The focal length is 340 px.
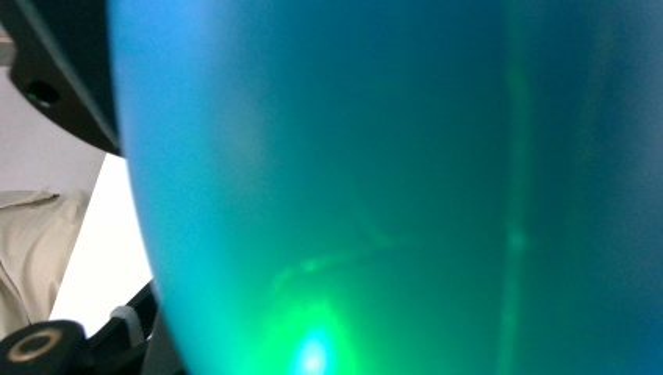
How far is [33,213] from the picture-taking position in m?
0.36

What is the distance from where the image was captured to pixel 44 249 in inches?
13.51

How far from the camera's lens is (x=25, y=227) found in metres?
0.35

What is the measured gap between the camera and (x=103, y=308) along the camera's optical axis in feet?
0.68

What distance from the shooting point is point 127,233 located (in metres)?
0.23

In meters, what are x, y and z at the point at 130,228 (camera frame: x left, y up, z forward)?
(0.137, -0.029, 0.231)

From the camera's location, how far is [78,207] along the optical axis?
0.38 meters

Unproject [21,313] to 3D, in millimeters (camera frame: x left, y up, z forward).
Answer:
(312, -128, 341)

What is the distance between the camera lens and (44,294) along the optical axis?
1.112ft

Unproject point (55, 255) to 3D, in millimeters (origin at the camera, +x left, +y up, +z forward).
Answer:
(280, -70, 343)

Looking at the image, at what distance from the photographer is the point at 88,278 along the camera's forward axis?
0.22 m

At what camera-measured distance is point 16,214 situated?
0.35 metres
